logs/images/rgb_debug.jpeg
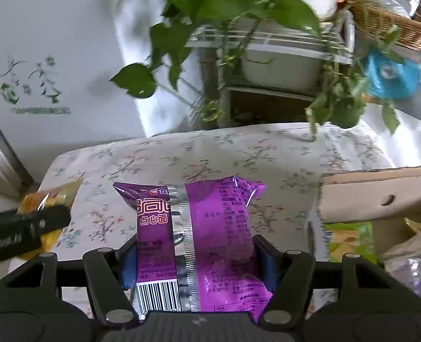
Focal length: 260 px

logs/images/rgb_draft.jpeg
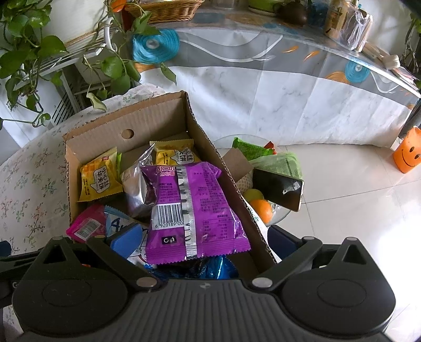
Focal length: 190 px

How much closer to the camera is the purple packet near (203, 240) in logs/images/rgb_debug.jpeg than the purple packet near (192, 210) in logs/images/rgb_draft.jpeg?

4.6 cm

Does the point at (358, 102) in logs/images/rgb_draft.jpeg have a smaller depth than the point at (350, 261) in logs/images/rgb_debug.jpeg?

No

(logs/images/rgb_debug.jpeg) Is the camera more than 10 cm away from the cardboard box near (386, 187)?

Yes

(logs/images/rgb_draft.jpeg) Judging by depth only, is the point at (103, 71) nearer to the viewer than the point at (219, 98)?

Yes

